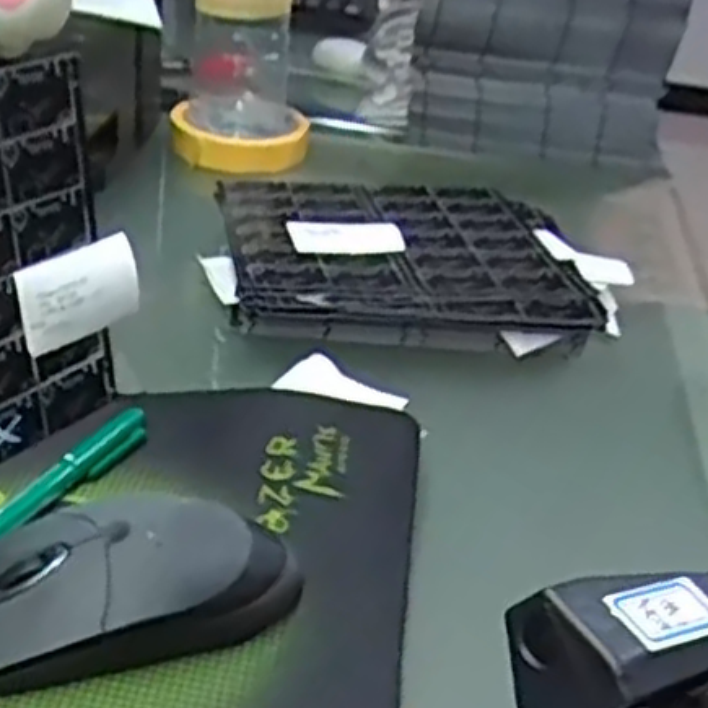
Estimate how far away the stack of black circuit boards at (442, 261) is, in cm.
55.5
